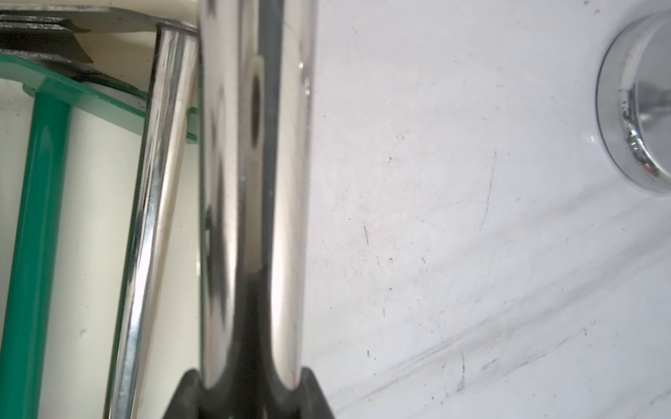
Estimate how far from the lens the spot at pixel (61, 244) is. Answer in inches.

approx. 8.4 inches

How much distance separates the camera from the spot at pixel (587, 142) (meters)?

approx. 0.374 meters

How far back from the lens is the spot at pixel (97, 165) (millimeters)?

approx. 220 millimeters

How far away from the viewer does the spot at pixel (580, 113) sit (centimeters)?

approx. 37.1 centimeters

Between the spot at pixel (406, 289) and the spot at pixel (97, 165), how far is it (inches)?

approx. 9.8 inches

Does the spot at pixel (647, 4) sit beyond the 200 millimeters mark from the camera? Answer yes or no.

yes

